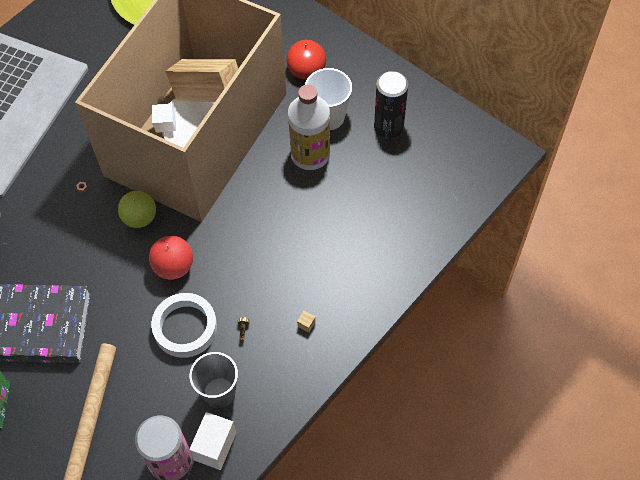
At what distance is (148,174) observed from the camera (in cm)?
165.9

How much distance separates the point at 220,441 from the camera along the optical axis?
148.0 centimetres

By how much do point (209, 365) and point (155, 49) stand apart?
0.562 metres

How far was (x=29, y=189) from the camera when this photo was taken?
1.752 m

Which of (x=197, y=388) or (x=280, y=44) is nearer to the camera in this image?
(x=197, y=388)

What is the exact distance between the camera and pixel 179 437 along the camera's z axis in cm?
141.8

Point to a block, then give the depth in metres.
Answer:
(200, 78), 1.717 metres

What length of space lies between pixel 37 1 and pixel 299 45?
0.540 m

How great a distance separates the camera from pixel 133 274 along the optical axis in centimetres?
167.2

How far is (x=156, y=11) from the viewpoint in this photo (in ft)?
5.490

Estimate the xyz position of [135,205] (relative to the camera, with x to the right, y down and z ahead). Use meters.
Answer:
(-0.305, -0.057, 1.668)

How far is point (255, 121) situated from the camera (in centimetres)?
174.9

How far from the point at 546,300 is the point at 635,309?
200 millimetres

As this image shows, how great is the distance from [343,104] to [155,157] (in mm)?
346

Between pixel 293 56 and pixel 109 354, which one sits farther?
pixel 293 56

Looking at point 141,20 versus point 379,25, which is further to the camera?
point 379,25

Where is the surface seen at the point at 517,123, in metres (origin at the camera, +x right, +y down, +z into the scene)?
(0.347, -0.205, 1.772)

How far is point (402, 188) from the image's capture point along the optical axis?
1.742 m
